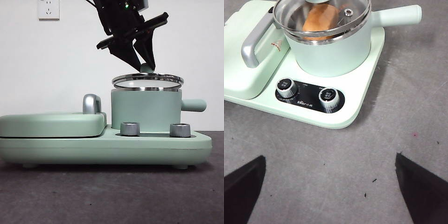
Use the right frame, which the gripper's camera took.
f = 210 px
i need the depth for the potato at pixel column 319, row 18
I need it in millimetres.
351 mm.
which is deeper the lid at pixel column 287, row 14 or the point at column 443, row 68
The point at column 443, row 68.
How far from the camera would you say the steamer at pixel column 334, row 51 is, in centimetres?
34.1 cm.
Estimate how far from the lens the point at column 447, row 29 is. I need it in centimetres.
48.4 cm.
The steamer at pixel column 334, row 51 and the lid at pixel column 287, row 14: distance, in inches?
4.4 in.
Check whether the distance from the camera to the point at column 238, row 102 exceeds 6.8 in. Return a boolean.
True
